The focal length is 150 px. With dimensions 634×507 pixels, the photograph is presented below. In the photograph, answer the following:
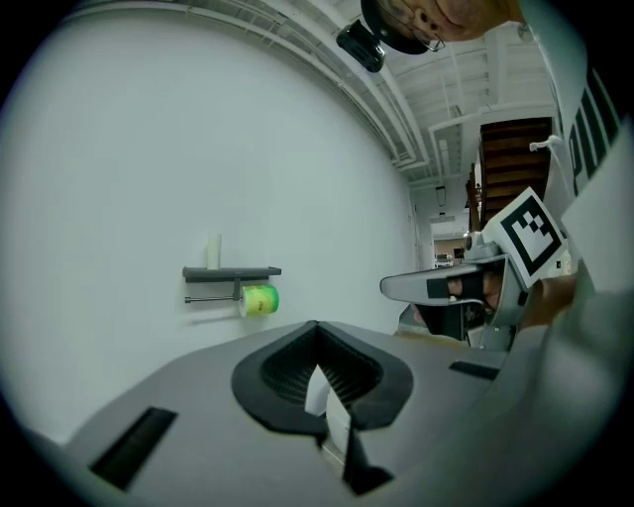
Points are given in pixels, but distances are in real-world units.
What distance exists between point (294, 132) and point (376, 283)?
1179 mm

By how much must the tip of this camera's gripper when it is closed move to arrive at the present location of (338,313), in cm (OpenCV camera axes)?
(11.6, 30.0, 68.8)

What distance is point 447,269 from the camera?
102 millimetres

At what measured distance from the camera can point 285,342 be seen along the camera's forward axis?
0.076 m

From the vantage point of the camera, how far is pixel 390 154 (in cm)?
177.5

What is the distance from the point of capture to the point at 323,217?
77.3 cm

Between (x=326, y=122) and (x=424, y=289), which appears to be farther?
(x=326, y=122)

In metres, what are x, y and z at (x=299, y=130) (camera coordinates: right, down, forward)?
(-0.093, -0.674, 0.698)

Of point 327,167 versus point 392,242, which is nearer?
point 327,167

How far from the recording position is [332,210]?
2.710 feet

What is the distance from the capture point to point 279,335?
8.2cm

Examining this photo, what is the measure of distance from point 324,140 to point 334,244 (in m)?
0.684

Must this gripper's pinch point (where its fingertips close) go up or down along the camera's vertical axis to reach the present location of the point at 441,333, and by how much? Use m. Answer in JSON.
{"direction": "down", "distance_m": 0.052}

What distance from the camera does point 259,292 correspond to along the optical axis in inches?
16.32

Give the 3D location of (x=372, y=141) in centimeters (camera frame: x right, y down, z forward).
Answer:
(65.7, -127.4, 144.3)

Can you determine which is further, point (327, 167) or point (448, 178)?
point (448, 178)

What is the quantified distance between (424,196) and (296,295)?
10.819 ft

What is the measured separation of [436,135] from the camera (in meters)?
1.227

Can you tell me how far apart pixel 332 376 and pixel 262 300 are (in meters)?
0.371

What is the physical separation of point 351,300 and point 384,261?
58.9cm

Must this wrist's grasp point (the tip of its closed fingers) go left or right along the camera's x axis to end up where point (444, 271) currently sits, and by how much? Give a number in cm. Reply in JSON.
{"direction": "right", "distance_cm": 9.9}

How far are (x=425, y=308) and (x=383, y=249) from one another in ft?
4.011

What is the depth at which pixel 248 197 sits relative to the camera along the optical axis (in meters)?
0.505

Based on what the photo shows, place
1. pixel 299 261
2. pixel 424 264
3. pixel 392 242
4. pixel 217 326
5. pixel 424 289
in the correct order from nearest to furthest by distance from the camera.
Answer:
pixel 424 289 < pixel 217 326 < pixel 299 261 < pixel 392 242 < pixel 424 264

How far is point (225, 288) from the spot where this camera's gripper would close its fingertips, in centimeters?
45.0

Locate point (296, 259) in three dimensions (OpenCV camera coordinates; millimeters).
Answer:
(-85, 40, 637)

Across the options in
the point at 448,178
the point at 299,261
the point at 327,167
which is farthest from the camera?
the point at 448,178
